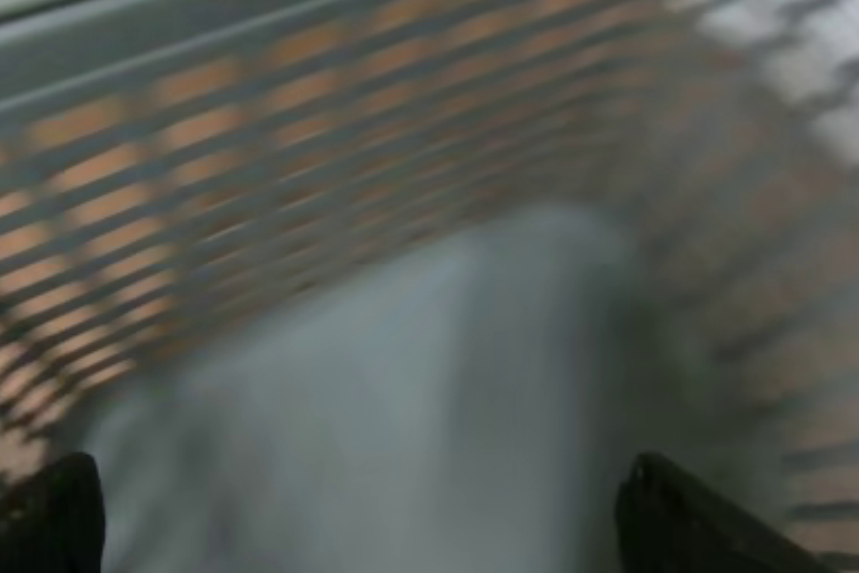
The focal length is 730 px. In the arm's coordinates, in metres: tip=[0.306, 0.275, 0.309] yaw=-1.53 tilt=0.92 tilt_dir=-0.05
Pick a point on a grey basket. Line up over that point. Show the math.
Grey basket: at (712, 34)
Spot straight below the gripper: (277, 570)
Gap right in the picture ≈ 0.176 m
Gap up in the picture ≈ 0.217 m
Picture right, in the arm's axes = (cos(yaw), sin(yaw)) = (cos(-1.53), sin(-1.53)) = (0.041, -0.999)
Picture up, in the arm's axes = (-sin(yaw), cos(yaw)) = (0.999, 0.041)
Move = gap right × picture right + gap up × picture up = 0.176 × (0.041, -0.999) + 0.217 × (0.999, 0.041) = (0.224, -0.167) m
Target = tip + move = (0.306, 0.275) + (0.224, -0.167) = (0.530, 0.108) m
Length of the move = √(0.224² + (-0.167)²) = 0.279 m
Already lined up (within 0.02 m)? 0.279 ≥ 0.02, so no
